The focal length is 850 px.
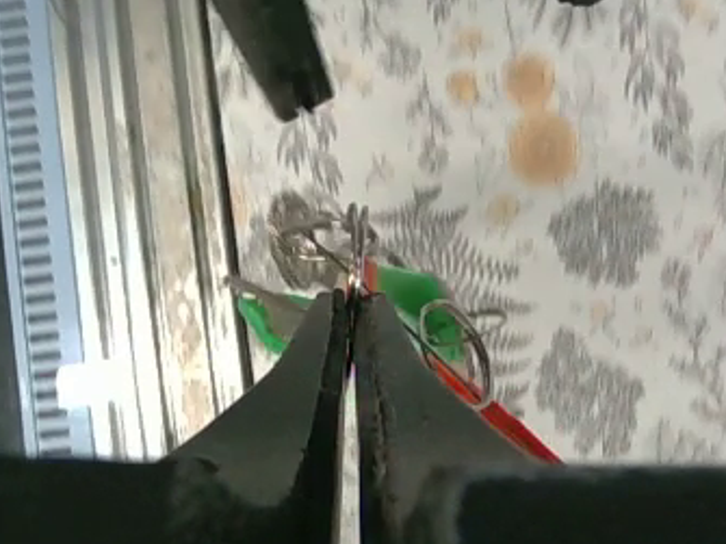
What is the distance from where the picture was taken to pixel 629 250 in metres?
0.478

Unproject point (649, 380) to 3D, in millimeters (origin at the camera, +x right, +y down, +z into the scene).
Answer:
(159, 60, 479)

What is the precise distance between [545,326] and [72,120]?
11.68 inches

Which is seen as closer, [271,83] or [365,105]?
[271,83]

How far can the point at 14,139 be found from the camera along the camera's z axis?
1.610 ft

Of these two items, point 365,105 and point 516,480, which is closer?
point 516,480

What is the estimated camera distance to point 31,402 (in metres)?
0.491

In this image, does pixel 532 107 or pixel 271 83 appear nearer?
pixel 271 83

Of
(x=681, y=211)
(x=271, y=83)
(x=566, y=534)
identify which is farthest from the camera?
(x=681, y=211)

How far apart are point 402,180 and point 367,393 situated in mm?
392

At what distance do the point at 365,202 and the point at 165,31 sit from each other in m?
0.155

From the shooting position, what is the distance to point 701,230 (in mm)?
477

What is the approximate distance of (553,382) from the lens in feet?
1.577

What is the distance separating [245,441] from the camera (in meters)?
0.083

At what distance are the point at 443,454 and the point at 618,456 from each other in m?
0.429

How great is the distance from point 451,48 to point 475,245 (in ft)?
0.375

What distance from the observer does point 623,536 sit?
0.109 ft

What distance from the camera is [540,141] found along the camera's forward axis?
48.0 cm

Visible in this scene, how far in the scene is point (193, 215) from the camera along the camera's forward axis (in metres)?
0.488

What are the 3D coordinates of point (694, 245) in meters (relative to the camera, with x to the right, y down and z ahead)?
(0.186, -0.015, 0.477)

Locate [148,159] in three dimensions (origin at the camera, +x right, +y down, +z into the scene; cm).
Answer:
(-12.4, -6.6, 48.8)

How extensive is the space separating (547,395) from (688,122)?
0.174 meters

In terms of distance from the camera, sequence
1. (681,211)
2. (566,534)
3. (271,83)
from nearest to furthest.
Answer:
(566,534) < (271,83) < (681,211)
